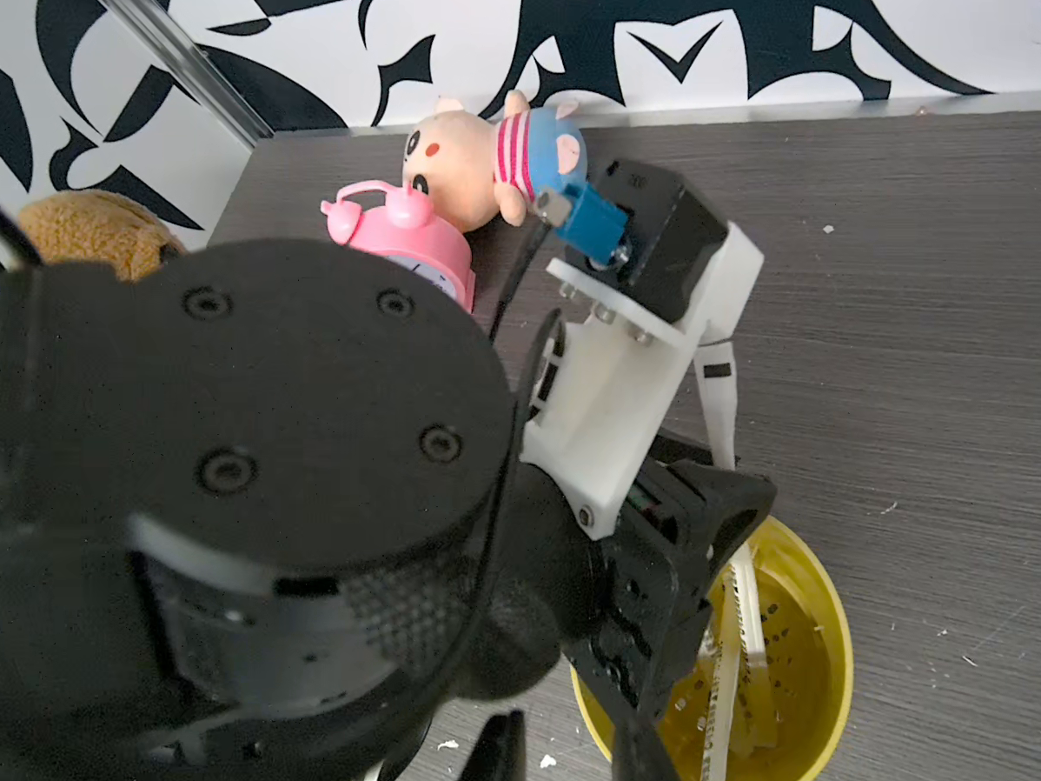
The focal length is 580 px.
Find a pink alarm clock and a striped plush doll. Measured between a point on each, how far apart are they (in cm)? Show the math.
Pink alarm clock: at (403, 232), depth ≈ 46.5 cm
Striped plush doll: at (484, 167), depth ≈ 50.2 cm
Difference across the image ≈ 8.6 cm
Depth difference = 50.2 - 46.5 = 3.7 cm
Total distance = √(difference across the image² + depth difference²) = √(8.6² + 3.7²) = 9.4 cm
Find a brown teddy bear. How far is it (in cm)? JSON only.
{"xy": [79, 224], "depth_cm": 44.2}
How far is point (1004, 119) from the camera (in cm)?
45.4
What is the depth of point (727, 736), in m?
0.265
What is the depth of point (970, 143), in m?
0.455
